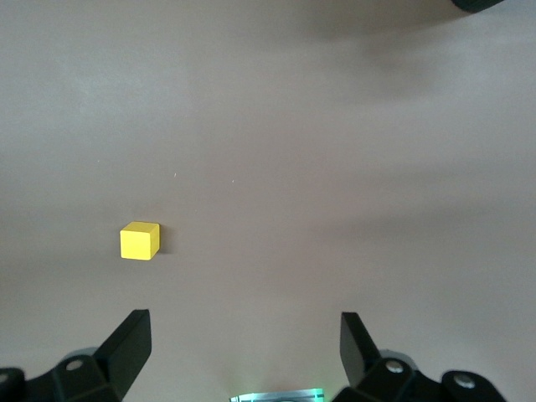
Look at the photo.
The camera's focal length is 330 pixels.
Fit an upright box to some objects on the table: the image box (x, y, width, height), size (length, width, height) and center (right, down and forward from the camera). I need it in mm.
yellow cube: [120, 222, 40, 38]; [54, 52, 51]; [-212, 63, 551] mm

